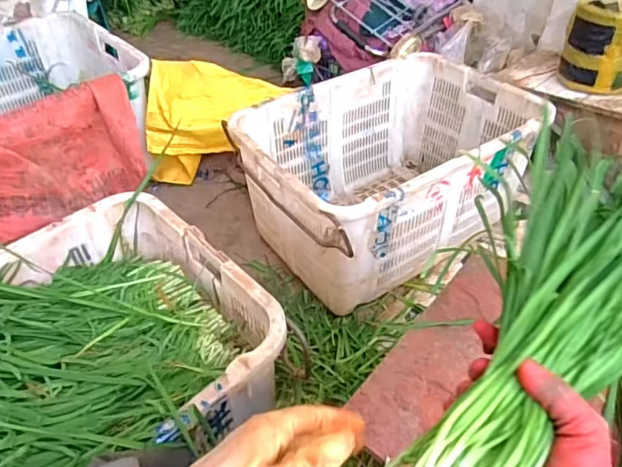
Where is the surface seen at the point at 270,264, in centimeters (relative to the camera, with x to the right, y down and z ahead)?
(-10.8, 8.3, 131.9)

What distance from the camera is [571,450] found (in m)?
0.317

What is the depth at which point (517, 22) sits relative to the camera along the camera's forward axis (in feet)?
6.244

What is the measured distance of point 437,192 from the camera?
3.496 feet

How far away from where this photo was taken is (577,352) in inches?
13.95

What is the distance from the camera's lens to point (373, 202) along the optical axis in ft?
3.006

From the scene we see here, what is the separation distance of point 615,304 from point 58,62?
65.60 inches

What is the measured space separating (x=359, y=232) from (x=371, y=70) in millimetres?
620

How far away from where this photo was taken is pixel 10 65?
1425mm

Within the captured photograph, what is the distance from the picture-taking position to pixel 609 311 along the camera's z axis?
14.39 inches

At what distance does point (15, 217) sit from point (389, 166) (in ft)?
3.519

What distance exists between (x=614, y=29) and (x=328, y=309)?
1.039m

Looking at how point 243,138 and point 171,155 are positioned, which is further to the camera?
point 171,155

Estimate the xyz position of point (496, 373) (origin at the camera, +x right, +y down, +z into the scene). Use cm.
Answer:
(12.5, 9.4, 33.3)

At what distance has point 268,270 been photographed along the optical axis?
1.303 meters

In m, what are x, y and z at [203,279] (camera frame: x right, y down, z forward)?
(-0.189, 0.081, 0.869)

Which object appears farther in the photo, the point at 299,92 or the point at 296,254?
the point at 299,92

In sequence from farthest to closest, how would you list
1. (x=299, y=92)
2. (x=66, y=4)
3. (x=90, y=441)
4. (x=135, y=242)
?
(x=66, y=4) > (x=299, y=92) > (x=135, y=242) > (x=90, y=441)

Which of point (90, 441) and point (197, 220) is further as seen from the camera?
point (197, 220)

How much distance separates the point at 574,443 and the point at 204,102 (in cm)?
135.6

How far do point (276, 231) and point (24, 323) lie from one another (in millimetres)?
587

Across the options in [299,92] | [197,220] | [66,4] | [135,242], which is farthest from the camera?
[66,4]

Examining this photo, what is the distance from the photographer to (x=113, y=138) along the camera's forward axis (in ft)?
4.010
